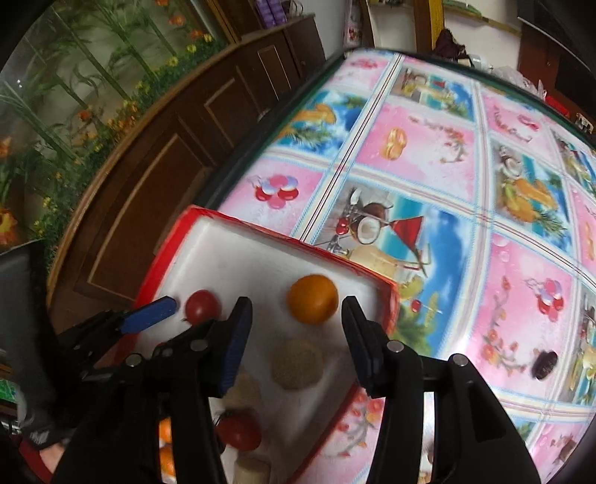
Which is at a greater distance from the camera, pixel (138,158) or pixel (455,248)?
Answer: Pixel (138,158).
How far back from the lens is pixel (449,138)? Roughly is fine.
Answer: 194 millimetres.
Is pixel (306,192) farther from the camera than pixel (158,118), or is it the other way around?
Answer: Pixel (158,118).
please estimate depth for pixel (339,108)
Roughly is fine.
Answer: 247 millimetres.
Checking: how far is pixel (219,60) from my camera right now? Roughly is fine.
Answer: 725 millimetres.
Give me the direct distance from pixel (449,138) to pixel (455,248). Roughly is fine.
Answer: 137 millimetres.
